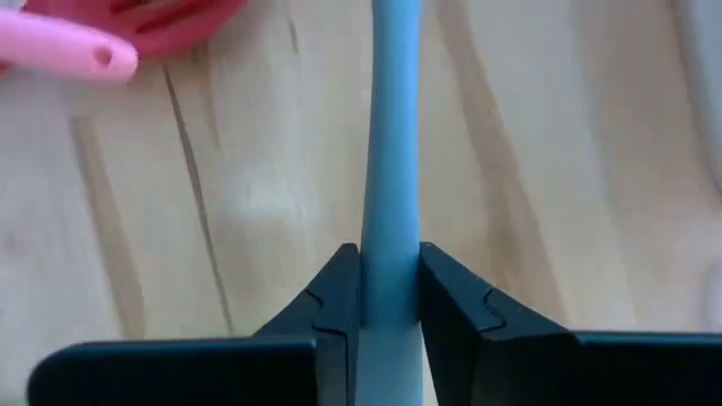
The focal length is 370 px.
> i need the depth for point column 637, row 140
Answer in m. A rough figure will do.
0.16 m
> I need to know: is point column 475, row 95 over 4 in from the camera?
Yep
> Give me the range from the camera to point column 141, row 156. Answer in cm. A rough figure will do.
15 cm
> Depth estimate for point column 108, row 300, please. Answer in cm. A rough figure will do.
15 cm
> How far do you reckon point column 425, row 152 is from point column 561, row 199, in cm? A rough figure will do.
6 cm
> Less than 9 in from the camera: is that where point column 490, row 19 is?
Yep
